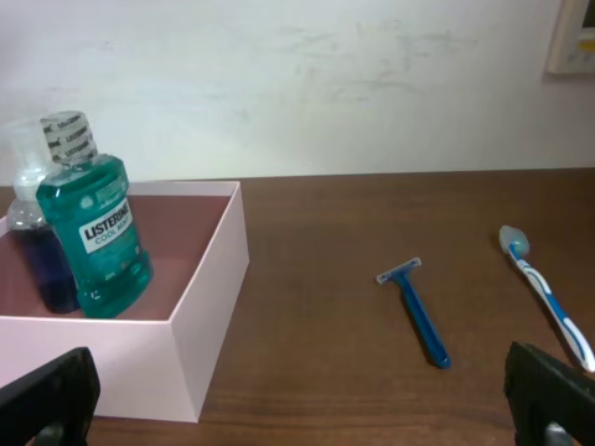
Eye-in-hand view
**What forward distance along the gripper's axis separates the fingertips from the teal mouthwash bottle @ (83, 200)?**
Roughly 8.2 inches ahead of the tips.

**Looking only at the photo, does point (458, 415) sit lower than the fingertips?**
Yes.

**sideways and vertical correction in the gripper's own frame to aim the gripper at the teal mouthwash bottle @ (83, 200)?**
Move 6.2 inches left and 1.6 inches down.

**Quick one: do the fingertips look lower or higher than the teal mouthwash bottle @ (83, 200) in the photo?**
In the photo, the fingertips appear lower than the teal mouthwash bottle @ (83, 200).

